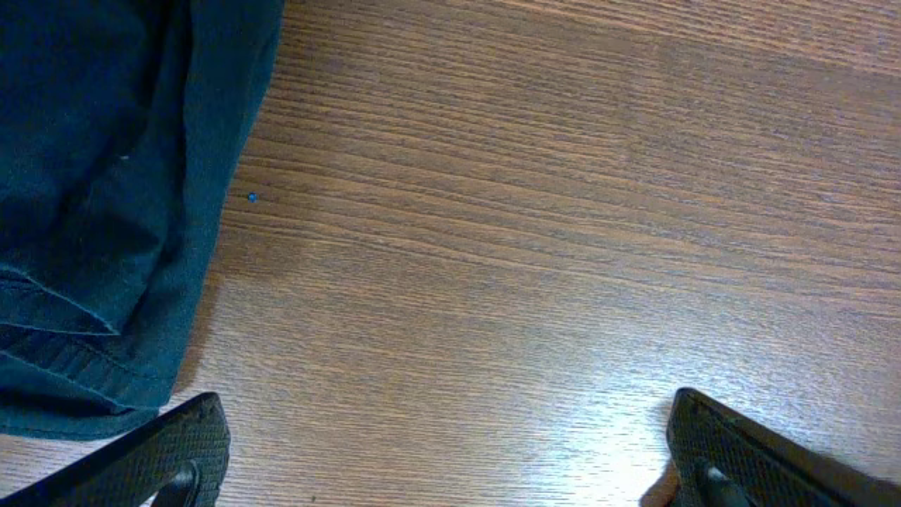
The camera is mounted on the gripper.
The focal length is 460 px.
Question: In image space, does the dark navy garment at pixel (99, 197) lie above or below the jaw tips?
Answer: above

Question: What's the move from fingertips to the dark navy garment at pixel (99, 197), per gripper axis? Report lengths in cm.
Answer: 10 cm left, 3 cm up, 6 cm forward

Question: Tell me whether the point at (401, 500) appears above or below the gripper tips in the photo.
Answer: below

